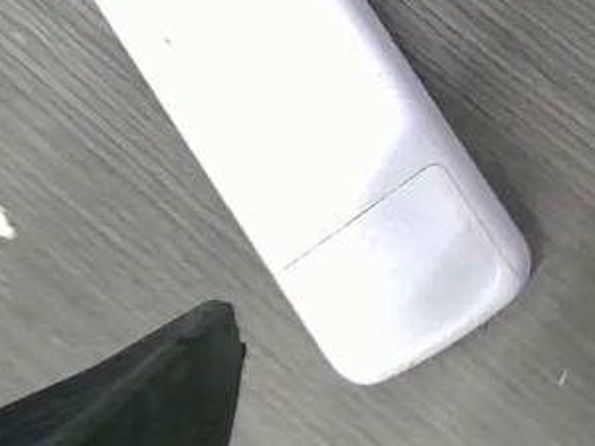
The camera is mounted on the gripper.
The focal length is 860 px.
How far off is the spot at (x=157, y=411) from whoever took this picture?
115 millimeters
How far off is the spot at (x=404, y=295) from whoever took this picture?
192 millimeters
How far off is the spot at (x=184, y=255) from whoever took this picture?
238 millimeters
